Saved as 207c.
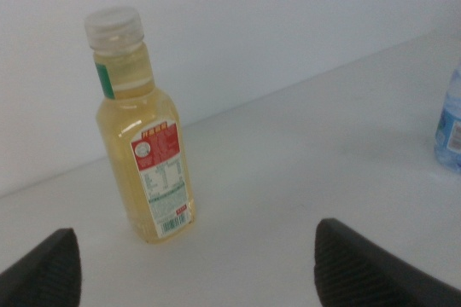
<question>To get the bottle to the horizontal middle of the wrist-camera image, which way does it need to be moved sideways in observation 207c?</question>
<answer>right</answer>
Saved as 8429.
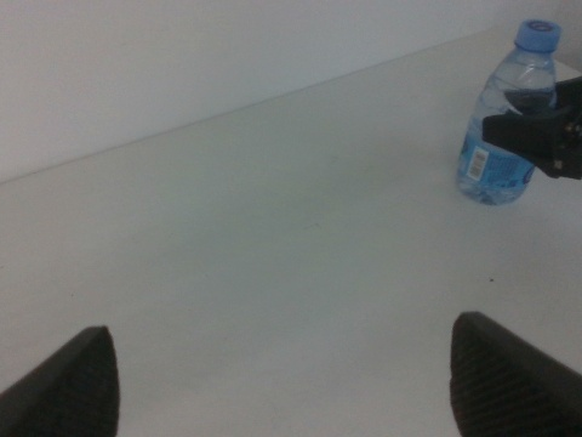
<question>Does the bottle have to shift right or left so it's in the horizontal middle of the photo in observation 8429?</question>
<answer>left</answer>
